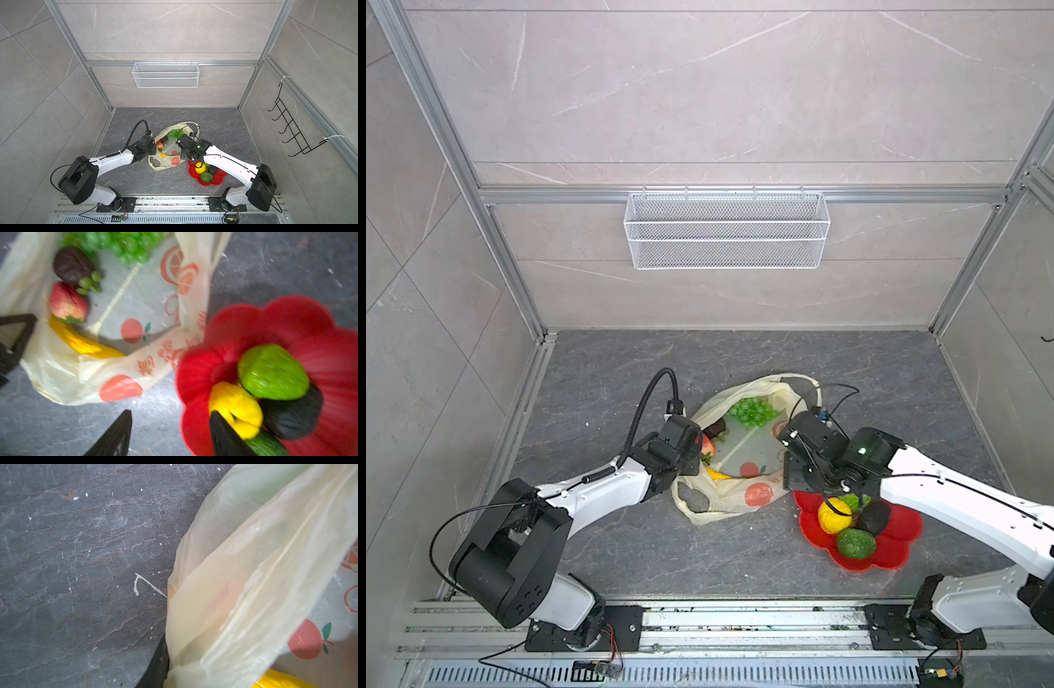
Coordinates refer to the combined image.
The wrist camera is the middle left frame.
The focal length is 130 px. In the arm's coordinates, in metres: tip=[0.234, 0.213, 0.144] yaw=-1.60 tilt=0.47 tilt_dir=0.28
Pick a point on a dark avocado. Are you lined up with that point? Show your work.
Dark avocado: at (292, 416)
Spot straight below the gripper: (179, 380)
Gap right in the image ≈ 0.145 m
Gap up in the image ≈ -0.037 m
Image right, in the arm's axes = (cos(yaw), sin(yaw)) = (cos(-1.60), sin(-1.60)) = (-0.029, -1.000)
Image up, in the arm's axes = (-sin(yaw), cos(yaw)) = (1.000, -0.029)
Move = gap right × image right + gap up × image up = 0.145 × (-0.029, -1.000) + (-0.037) × (1.000, -0.029) = (-0.041, -0.144) m
Target = tip + move = (0.234, 0.213) + (-0.041, -0.144) = (0.193, 0.069) m
Distance to move = √((-0.041)² + (-0.144)²) = 0.150 m
Lined up (within 0.02 m)? 0.150 ≥ 0.02, so no
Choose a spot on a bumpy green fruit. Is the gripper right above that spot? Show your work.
Bumpy green fruit: at (271, 371)
Spot straight below the gripper: (179, 380)
Gap right in the image ≈ 0.111 m
Gap up in the image ≈ 0.018 m
Image right, in the arm's axes = (cos(yaw), sin(yaw)) = (cos(-1.60), sin(-1.60)) = (-0.029, -1.000)
Image up, in the arm's axes = (-sin(yaw), cos(yaw)) = (1.000, -0.029)
Move = gap right × image right + gap up × image up = 0.111 × (-0.029, -1.000) + 0.018 × (1.000, -0.029) = (0.015, -0.112) m
Target = tip + move = (0.234, 0.213) + (0.015, -0.112) = (0.249, 0.101) m
Distance to move = √(0.015² + (-0.112)²) = 0.113 m
Lined up (within 0.02 m)? 0.113 ≥ 0.02, so no
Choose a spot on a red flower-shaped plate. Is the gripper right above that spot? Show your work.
Red flower-shaped plate: at (290, 319)
Spot straight below the gripper: (179, 380)
Gap right in the image ≈ 0.154 m
Gap up in the image ≈ 0.081 m
Image right, in the arm's axes = (cos(yaw), sin(yaw)) = (cos(-1.60), sin(-1.60)) = (-0.029, -1.000)
Image up, in the arm's axes = (-sin(yaw), cos(yaw)) = (1.000, -0.029)
Move = gap right × image right + gap up × image up = 0.154 × (-0.029, -1.000) + 0.081 × (1.000, -0.029) = (0.077, -0.156) m
Target = tip + move = (0.234, 0.213) + (0.077, -0.156) = (0.311, 0.057) m
Distance to move = √(0.077² + (-0.156)²) = 0.174 m
Lined up (within 0.02 m)? 0.174 ≥ 0.02, so no
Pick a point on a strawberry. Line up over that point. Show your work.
Strawberry: at (67, 301)
Spot straight below the gripper: (179, 380)
Gap right in the image ≈ -0.184 m
Gap up in the image ≈ 0.113 m
Image right, in the arm's axes = (cos(yaw), sin(yaw)) = (cos(-1.60), sin(-1.60)) = (-0.029, -1.000)
Image up, in the arm's axes = (-sin(yaw), cos(yaw)) = (1.000, -0.029)
Move = gap right × image right + gap up × image up = -0.184 × (-0.029, -1.000) + 0.113 × (1.000, -0.029) = (0.118, 0.181) m
Target = tip + move = (0.234, 0.213) + (0.118, 0.181) = (0.352, 0.394) m
Distance to move = √(0.118² + 0.181²) = 0.216 m
Lined up before the move (within 0.02 m)? 0.216 ≥ 0.02, so no
